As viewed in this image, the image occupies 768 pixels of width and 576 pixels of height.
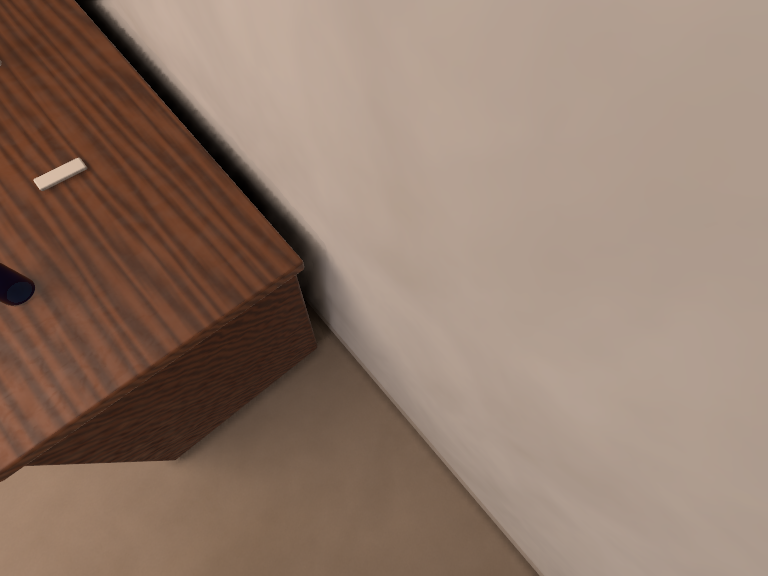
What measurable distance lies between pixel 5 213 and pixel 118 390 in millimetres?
608

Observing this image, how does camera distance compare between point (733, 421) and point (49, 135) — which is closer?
point (733, 421)

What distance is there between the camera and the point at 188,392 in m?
1.240

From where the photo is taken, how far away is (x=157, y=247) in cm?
104.7

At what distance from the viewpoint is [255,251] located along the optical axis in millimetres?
1066

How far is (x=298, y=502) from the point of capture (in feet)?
5.486

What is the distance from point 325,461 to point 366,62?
1656 millimetres

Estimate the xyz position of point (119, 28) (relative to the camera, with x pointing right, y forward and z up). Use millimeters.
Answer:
(-1009, 1499, 990)

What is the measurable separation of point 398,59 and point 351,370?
1.621 meters

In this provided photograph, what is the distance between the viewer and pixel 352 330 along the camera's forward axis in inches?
61.25

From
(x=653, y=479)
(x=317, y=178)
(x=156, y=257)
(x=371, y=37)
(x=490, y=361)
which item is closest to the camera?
(x=371, y=37)

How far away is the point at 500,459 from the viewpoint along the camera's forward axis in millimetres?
1056

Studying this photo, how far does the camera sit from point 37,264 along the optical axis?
1003 mm

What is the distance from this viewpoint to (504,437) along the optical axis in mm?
922

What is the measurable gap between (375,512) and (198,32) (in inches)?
69.53

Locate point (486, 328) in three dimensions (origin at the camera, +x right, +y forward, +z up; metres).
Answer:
(0.171, 0.657, -0.068)

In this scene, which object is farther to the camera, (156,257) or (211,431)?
(211,431)

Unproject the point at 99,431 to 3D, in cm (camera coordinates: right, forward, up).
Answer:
(-74.4, 102.8, -37.5)

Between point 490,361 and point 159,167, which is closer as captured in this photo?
point 490,361

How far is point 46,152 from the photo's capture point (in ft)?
3.722

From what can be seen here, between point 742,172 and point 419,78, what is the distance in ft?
0.982

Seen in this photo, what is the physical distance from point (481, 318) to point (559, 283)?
0.692ft

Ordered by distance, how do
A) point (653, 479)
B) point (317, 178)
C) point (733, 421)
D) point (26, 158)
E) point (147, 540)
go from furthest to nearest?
1. point (147, 540)
2. point (26, 158)
3. point (317, 178)
4. point (653, 479)
5. point (733, 421)
